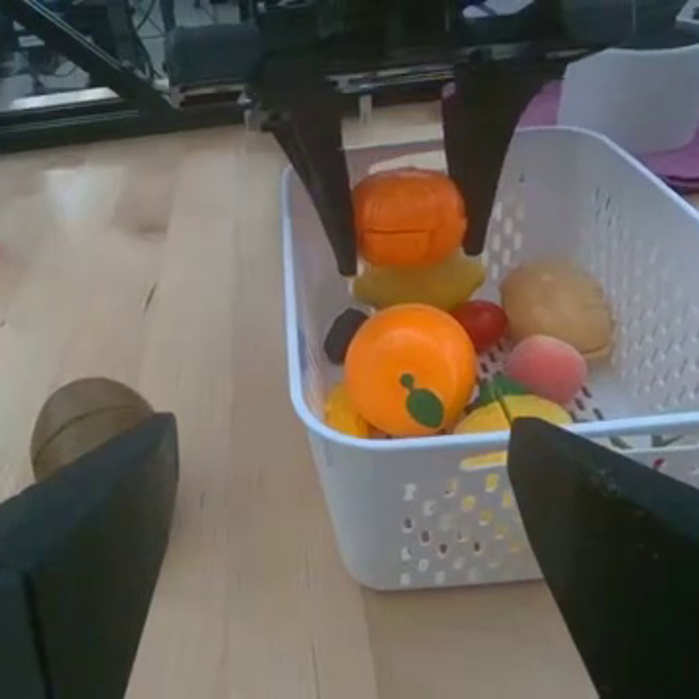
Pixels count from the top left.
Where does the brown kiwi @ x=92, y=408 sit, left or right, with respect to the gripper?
left
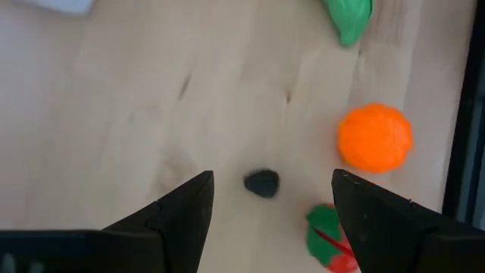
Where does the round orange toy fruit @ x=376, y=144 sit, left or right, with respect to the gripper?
right
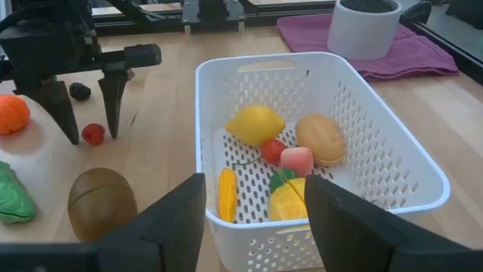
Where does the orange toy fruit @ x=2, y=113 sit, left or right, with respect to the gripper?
left
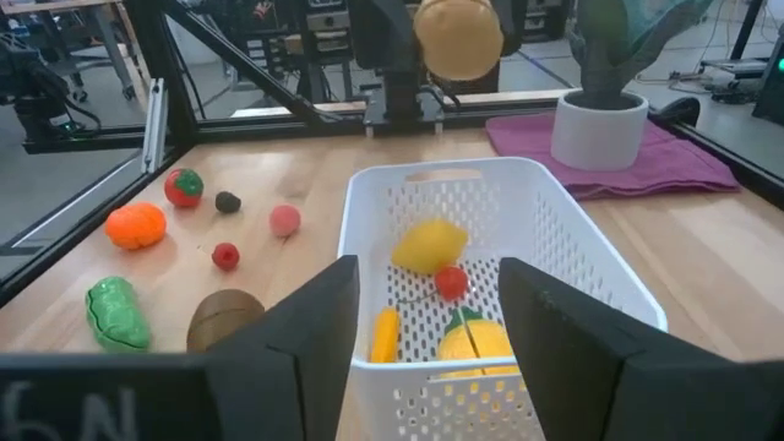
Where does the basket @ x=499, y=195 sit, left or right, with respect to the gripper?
right
